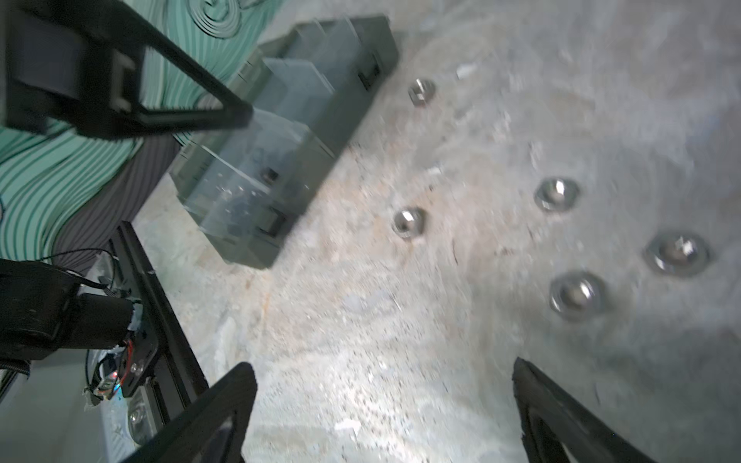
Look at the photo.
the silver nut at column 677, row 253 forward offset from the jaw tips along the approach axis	54 mm.
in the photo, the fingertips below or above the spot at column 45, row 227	Below.
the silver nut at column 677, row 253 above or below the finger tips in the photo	Above.
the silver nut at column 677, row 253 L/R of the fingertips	Right.
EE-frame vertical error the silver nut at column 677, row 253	Up 14 mm.
